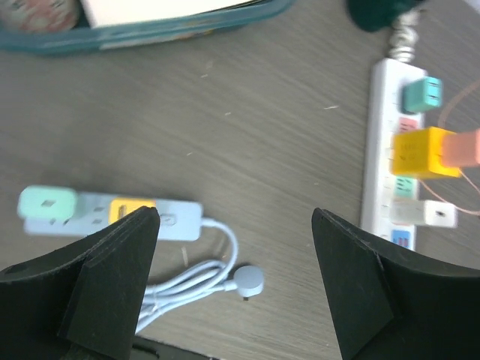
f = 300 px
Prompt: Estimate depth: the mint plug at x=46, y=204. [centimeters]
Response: Maybe 25.1 cm.

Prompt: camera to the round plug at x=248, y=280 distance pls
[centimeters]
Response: Looks like 34.8 cm.

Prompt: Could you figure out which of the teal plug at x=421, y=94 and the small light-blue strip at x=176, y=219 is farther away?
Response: The teal plug is further away.

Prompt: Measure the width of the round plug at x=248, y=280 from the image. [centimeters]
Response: I'd say 3.5 cm.

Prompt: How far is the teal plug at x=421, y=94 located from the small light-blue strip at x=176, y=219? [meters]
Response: I'd say 0.360 m.

